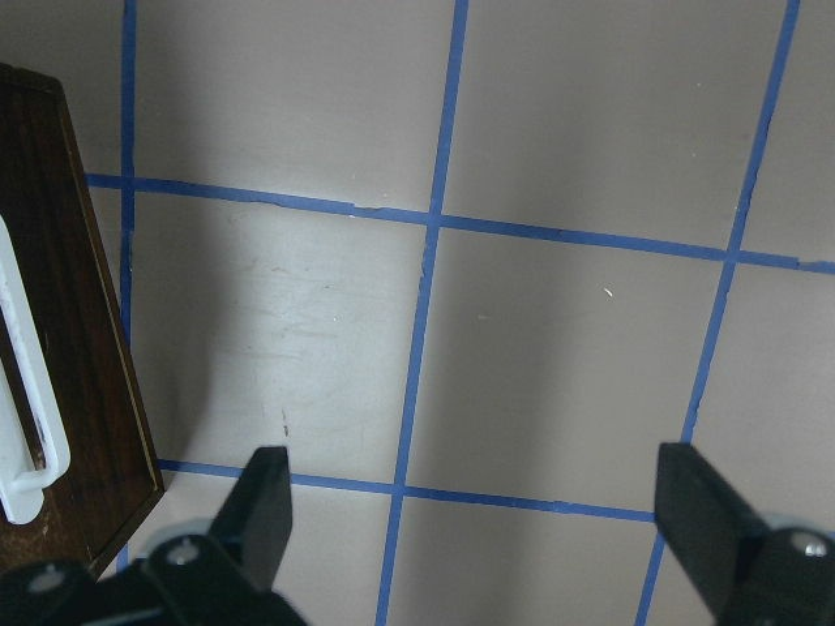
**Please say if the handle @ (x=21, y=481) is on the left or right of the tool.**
left

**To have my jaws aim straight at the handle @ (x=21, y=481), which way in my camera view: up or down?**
down

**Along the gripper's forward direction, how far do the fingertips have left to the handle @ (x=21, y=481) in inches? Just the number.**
6.3

